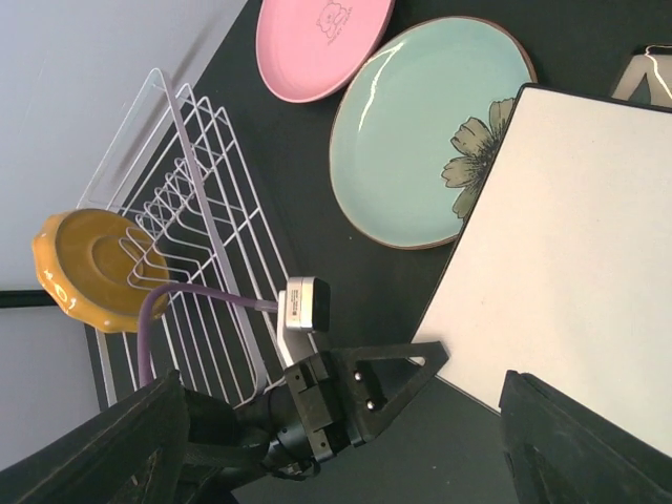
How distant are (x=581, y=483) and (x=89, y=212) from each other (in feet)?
2.012

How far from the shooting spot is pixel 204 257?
0.595 metres

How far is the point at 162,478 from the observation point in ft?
0.272

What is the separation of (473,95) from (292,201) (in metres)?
0.228

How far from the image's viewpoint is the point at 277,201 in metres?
0.498

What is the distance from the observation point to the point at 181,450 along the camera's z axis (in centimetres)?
9.3

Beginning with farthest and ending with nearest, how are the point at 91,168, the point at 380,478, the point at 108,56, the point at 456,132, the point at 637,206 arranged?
1. the point at 91,168
2. the point at 108,56
3. the point at 380,478
4. the point at 456,132
5. the point at 637,206

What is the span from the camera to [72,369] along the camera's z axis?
0.902 metres

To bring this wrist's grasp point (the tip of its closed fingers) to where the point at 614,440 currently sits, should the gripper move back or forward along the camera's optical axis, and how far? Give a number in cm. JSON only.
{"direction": "back", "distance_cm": 3.5}

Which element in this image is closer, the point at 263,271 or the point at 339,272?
the point at 339,272

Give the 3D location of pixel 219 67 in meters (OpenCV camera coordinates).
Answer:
(-0.163, -0.270, 0.594)

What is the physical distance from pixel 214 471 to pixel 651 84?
38.7cm

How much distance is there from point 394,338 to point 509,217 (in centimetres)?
16.2

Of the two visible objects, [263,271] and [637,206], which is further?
[263,271]

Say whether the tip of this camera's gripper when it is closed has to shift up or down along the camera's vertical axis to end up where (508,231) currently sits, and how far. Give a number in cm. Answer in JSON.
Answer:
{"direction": "up", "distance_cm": 4.8}

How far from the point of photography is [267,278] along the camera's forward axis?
0.503m

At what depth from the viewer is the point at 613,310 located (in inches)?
9.41

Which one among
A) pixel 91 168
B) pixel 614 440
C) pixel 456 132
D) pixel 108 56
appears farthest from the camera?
pixel 91 168

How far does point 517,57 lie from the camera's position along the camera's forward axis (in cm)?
30.6

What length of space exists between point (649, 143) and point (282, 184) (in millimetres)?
353

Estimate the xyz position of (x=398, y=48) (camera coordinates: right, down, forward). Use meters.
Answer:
(0.061, -0.188, 0.375)

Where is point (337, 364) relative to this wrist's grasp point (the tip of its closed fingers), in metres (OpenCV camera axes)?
(0.001, 0.047, 0.200)

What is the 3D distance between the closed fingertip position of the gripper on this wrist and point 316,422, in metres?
0.186

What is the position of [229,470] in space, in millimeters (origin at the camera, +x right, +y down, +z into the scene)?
(-75, 159, 298)

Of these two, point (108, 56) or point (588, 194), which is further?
point (108, 56)

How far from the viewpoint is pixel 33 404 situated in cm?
81.8

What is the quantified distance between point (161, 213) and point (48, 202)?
0.222m
